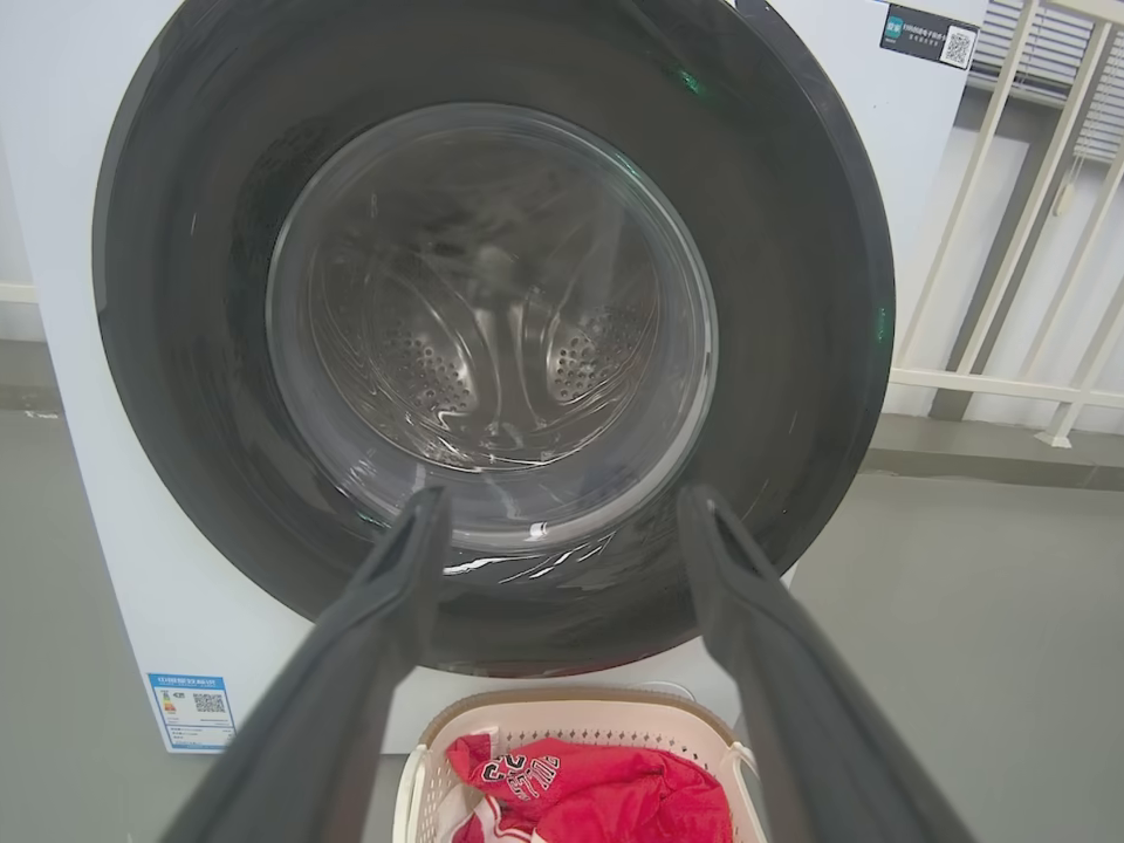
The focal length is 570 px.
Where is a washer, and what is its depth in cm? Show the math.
Location: (461, 241)
Opposite edges: (59, 375), (885, 375)
Apparent span = 885 − 59 = 826 px
Physical span ≈ 53.9 cm
Depth = focal length × physical span ÷ apparent span = 570 × 53.9 ÷ 826 = 37.2 cm
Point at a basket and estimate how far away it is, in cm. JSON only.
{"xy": [587, 715], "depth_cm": 53.3}
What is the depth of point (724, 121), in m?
0.329
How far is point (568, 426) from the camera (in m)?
0.470
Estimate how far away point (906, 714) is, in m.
0.700
